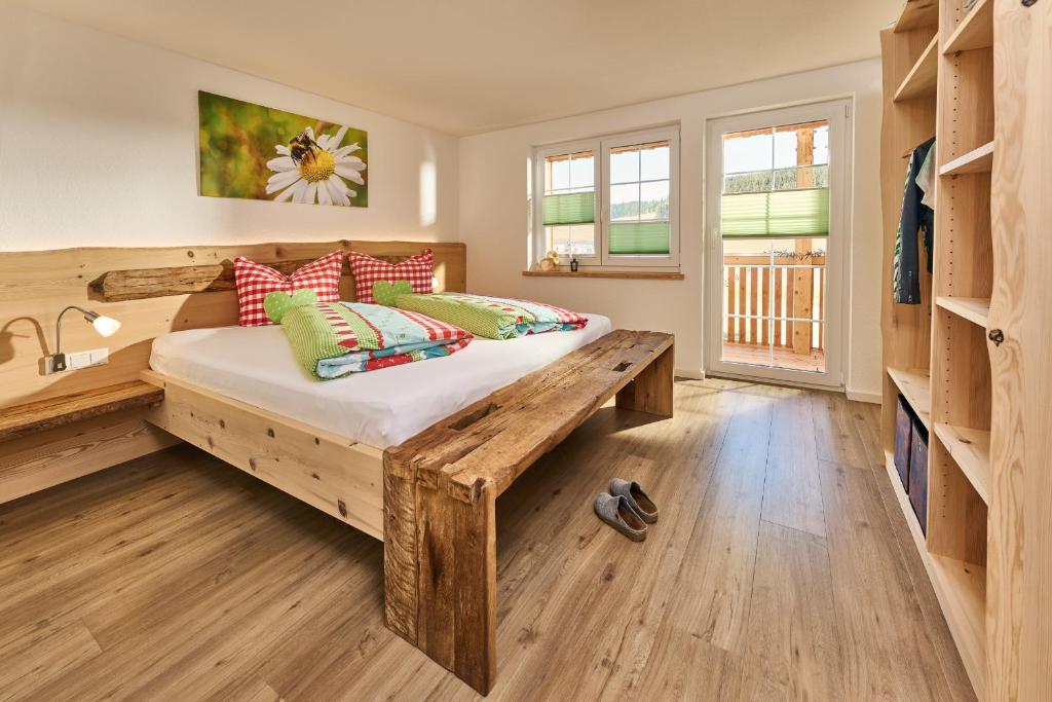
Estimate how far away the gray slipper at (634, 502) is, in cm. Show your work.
Opposite edges: (610, 480), (658, 520)
Actual size across the line of sight ≈ 23.5 cm
Apparent size = √((658 - 610)² + (520 - 480)²) = 62 px
Focal length ≈ 520 px
Distance from the camera = focal length · actual size / apparent size = 520 · 23.5 / 62 = 197.1 cm
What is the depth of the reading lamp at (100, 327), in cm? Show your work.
Opposite edges: (75, 305), (51, 374)
Actual size across the line of sight ≈ 31.4 cm
Apparent size = √((75 - 51)² + (374 - 305)²) = 73 px
Distance from the camera = focal length · actual size / apparent size = 520 · 31.4 / 73 = 223.7 cm
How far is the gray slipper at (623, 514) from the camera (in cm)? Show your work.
Opposite edges: (595, 499), (647, 533)
Actual size across the line of sight ≈ 22.6 cm
Apparent size = √((647 - 595)² + (533 - 499)²) = 62 px
Distance from the camera = focal length · actual size / apparent size = 520 · 22.6 / 62 = 189.5 cm
